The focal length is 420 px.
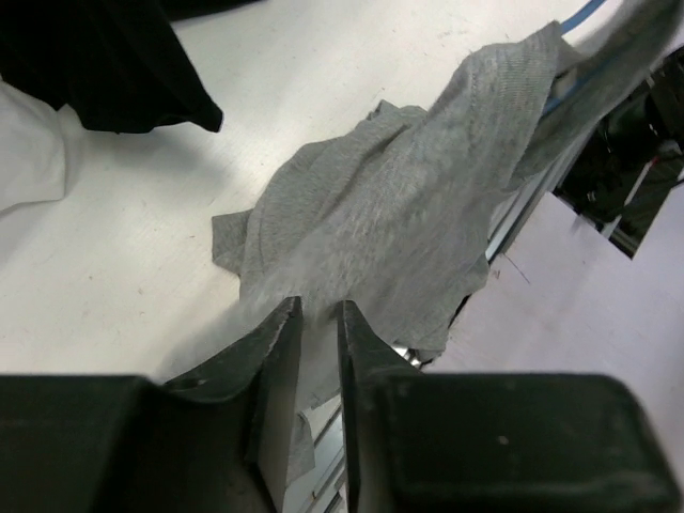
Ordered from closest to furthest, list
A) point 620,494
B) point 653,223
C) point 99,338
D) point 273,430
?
point 620,494, point 273,430, point 99,338, point 653,223

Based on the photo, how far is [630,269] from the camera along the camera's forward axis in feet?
1.469

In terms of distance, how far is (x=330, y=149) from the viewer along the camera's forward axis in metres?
0.385

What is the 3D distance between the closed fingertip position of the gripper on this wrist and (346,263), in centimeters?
2.4

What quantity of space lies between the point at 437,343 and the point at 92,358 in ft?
0.995

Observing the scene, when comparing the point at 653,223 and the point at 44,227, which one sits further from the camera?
the point at 653,223

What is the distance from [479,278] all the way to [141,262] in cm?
31.0

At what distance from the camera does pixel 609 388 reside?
35mm

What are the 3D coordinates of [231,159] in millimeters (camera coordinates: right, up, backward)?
(-100, 98, -409)

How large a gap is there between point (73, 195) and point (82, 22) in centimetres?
17.9

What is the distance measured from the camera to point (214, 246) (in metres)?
0.387

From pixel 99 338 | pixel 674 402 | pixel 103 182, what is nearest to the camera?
pixel 99 338

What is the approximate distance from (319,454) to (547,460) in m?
0.378

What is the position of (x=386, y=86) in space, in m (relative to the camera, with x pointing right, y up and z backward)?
(0.056, 0.186, -0.446)

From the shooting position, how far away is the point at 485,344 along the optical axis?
0.406m

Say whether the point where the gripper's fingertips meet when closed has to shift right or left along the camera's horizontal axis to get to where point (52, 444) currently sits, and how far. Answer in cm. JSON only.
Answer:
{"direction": "left", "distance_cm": 1.6}

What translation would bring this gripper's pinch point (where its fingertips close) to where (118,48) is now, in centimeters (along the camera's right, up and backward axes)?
(-13.3, 15.2, -11.6)

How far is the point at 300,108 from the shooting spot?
0.428 metres

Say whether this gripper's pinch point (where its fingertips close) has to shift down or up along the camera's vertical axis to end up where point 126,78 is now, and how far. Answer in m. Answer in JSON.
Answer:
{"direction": "up", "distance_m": 0.144}

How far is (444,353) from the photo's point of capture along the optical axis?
15.67 inches

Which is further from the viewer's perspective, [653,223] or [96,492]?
[653,223]

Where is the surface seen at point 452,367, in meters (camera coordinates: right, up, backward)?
(0.113, -0.101, -0.398)

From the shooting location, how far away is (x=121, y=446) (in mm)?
33

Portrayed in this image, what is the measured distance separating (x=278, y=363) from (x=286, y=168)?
0.304 m

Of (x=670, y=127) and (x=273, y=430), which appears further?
(x=670, y=127)

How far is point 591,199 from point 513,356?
19.1cm

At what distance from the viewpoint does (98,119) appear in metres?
0.328
